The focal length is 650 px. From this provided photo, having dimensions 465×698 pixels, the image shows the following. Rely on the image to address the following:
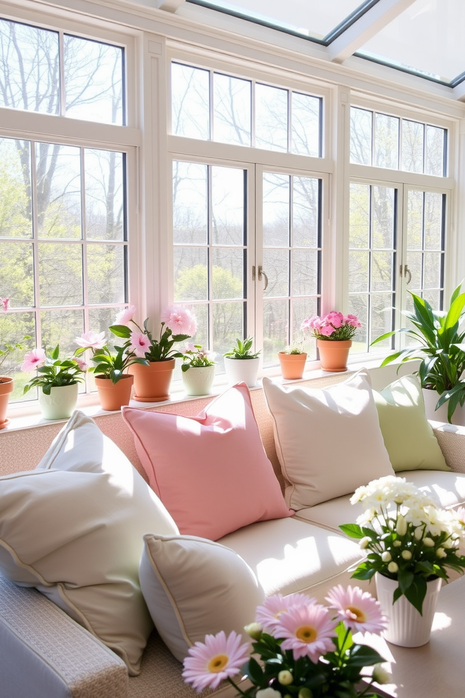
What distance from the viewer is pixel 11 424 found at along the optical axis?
2.57 meters

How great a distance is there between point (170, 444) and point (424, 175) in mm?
3287

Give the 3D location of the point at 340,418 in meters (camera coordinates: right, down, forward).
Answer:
(0.46, 0.30, 2.79)

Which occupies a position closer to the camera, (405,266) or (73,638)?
(73,638)

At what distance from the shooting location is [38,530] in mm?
1533

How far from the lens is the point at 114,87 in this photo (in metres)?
2.94

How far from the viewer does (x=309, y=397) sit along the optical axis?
9.25ft

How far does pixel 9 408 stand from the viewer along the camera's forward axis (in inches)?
107

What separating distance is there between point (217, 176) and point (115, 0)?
96 cm

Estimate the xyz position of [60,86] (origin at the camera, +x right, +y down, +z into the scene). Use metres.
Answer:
(-0.73, -1.11, 2.74)

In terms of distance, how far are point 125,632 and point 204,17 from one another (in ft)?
8.92

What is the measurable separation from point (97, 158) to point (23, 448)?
131 cm

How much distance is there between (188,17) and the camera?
3.02 metres

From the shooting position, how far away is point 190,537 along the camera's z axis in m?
1.62

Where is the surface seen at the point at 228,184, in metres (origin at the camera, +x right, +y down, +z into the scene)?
(-0.02, -0.87, 3.43)

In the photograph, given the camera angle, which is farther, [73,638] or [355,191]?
[355,191]

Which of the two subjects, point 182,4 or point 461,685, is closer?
point 461,685

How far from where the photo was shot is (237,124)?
3445mm

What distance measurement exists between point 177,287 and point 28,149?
3.14 ft

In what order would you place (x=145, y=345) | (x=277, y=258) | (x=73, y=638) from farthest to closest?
(x=277, y=258), (x=145, y=345), (x=73, y=638)

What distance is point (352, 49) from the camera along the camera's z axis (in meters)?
3.65

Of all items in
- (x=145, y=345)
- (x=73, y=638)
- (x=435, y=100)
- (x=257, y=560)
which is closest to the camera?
(x=73, y=638)

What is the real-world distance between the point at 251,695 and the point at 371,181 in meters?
3.61
